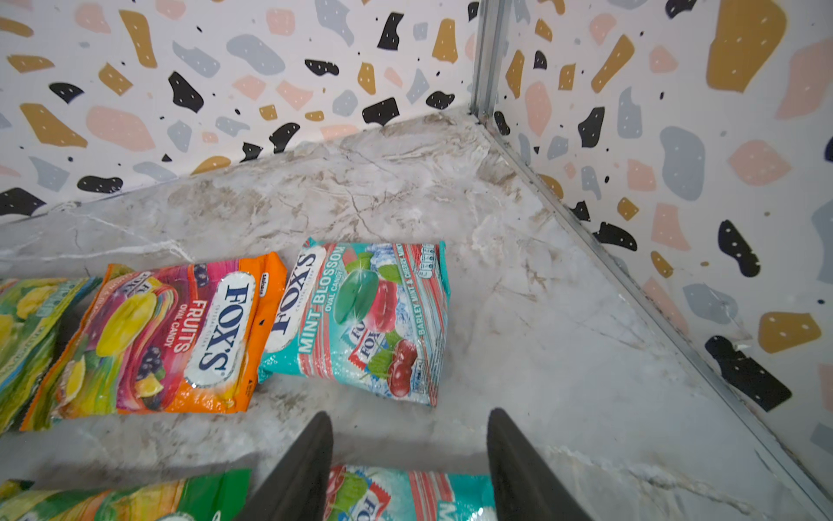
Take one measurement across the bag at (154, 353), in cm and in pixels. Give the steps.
Real span ≈ 12.1 cm
Opposite edges: (147, 270), (159, 411)
Span in pixels = √((159 − 147)² + (411 − 270)²) = 142 px
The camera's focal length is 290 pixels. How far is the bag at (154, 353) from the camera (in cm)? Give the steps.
Depth = focal length × real span / span in pixels = 290 × 12.1 / 142 = 24.7 cm
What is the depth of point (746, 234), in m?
0.225
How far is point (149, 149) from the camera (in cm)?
38.9
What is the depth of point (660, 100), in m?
0.255
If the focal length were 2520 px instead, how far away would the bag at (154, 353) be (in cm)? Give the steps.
Depth = focal length × real span / span in pixels = 2520 × 12.1 / 142 = 214.7 cm
